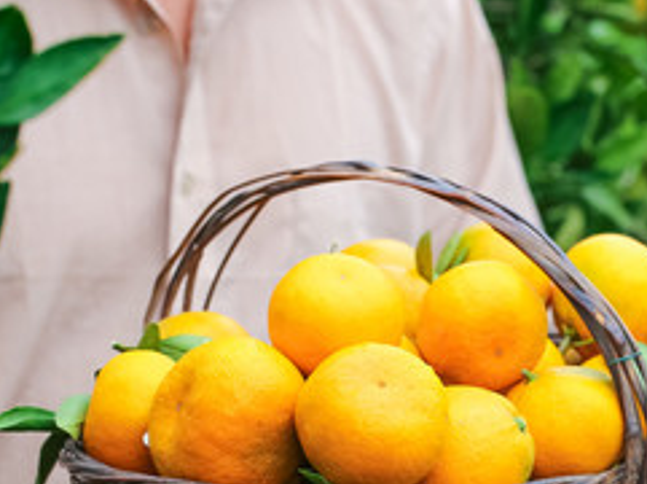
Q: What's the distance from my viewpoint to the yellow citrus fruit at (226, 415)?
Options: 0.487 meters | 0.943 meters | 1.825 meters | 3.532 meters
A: 0.943 meters
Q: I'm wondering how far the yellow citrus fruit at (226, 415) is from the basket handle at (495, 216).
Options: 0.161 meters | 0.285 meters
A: 0.161 meters
